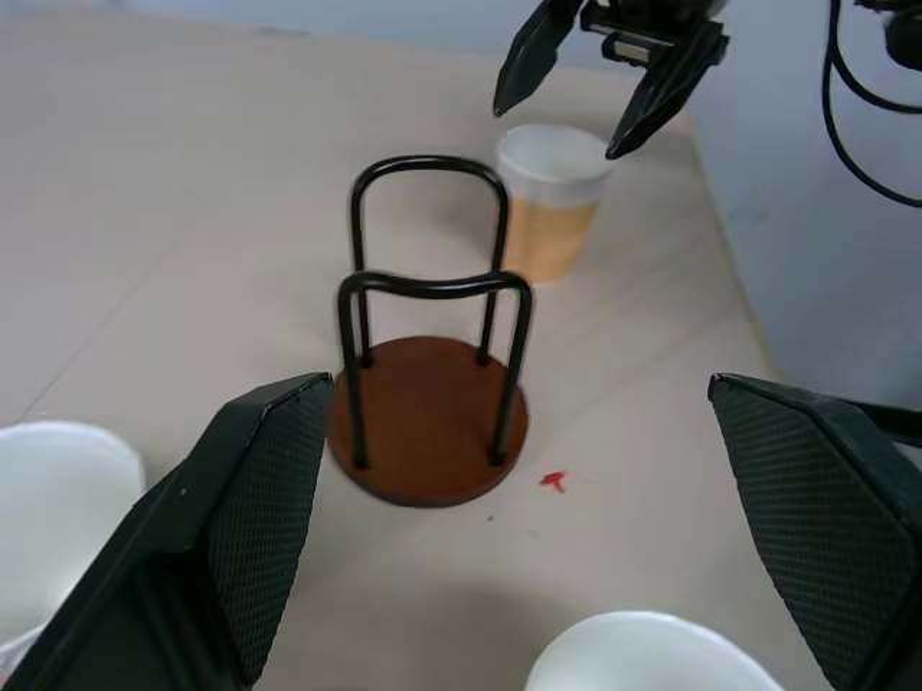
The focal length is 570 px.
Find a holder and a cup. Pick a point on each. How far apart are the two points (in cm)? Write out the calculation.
Holder: pixel (427, 428), depth ~ 28.3 cm
Cup: pixel (555, 169), depth ~ 32.9 cm
Gap in the image plane ~ 16.1 cm
Depth gap = 32.9 - 28.3 = 4.6 cm
Straight-line distance = sqrt(gap in the image plane**2 + depth gap**2) = sqrt(16.1**2 + 4.6**2) = 16.7 cm
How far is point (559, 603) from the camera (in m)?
0.236
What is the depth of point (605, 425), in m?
0.300
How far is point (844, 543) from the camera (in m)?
0.068
